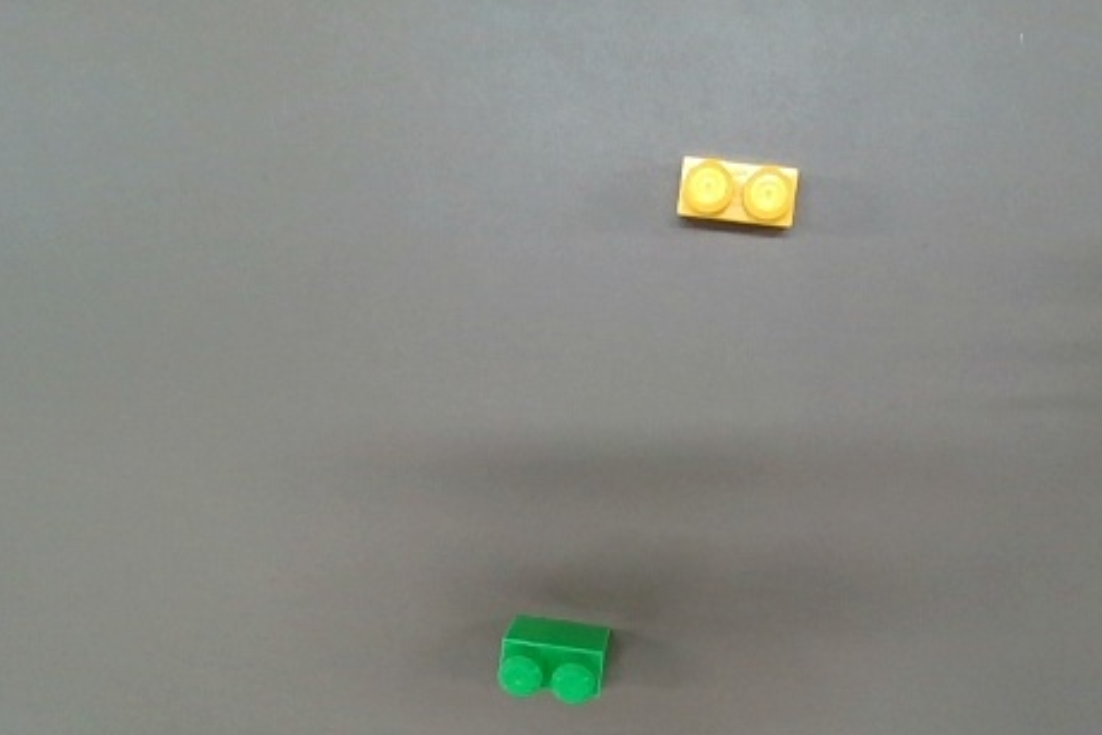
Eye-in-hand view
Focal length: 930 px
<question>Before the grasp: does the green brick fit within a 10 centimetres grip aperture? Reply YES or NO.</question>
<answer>YES</answer>
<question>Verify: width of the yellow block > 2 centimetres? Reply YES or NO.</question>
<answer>YES</answer>
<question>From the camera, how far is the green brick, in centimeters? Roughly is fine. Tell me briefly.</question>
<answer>I'd say 56 centimetres.</answer>
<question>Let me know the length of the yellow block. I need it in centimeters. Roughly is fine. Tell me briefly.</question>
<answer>6 centimetres end to end.</answer>
